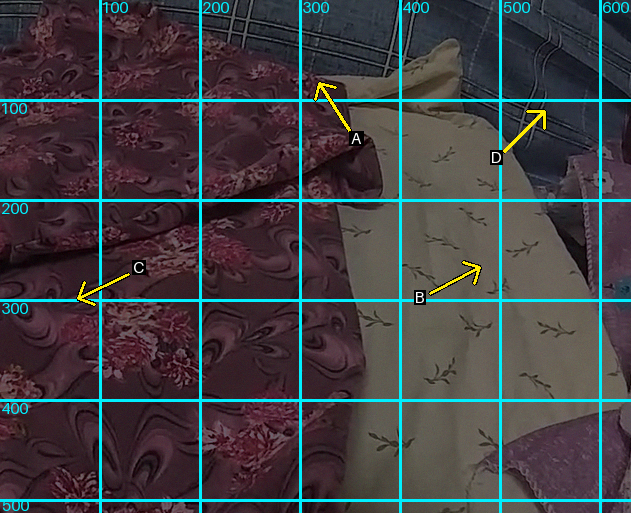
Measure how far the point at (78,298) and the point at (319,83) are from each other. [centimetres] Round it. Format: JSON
{"estimate_cm": 30}
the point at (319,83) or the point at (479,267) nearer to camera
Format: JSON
{"estimate": "point at (479,267)"}
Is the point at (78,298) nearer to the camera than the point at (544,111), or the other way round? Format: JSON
{"estimate": "point at (78,298)"}
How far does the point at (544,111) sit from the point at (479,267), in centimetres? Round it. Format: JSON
{"estimate_cm": 28}
